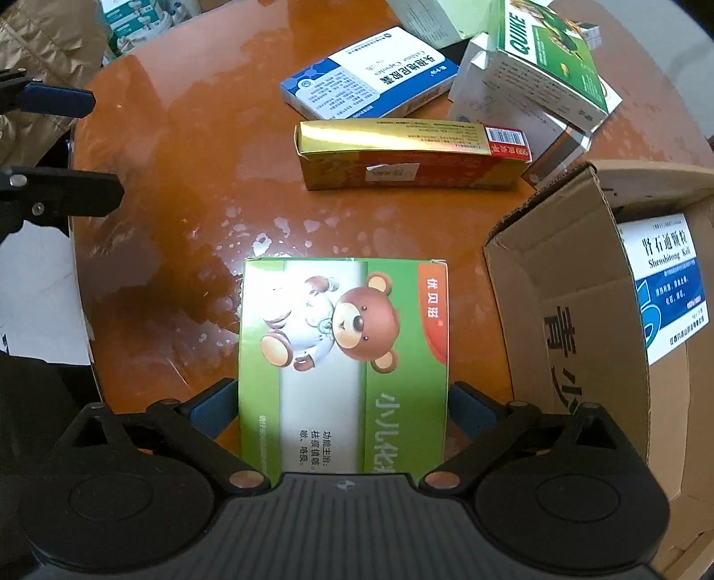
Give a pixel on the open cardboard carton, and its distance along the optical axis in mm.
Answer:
[575, 312], 125 mm

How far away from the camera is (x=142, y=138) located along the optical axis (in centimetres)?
21.0

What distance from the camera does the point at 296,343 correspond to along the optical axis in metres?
0.11

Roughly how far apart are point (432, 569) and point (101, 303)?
0.25 metres

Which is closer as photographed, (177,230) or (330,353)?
(330,353)

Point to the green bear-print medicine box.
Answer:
(343, 352)

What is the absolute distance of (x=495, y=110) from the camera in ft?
0.58

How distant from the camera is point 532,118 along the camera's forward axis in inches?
6.32

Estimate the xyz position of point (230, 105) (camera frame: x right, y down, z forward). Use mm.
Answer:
(-90, -155, 212)

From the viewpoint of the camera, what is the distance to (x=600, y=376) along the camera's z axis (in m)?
0.11

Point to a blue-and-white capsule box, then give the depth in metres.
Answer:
(370, 74), 0.197 metres

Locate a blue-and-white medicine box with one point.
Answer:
(665, 285)

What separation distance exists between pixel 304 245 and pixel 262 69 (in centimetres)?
16.6

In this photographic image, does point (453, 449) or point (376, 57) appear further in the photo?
point (376, 57)

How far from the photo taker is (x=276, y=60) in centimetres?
21.9

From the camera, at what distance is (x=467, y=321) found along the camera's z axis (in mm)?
196

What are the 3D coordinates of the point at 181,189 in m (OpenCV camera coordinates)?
(-0.116, -0.083, 0.204)

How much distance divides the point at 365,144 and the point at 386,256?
0.07m

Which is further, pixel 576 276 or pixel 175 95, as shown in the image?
pixel 175 95

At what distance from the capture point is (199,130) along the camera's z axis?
0.21m

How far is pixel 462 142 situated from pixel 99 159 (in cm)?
28.9
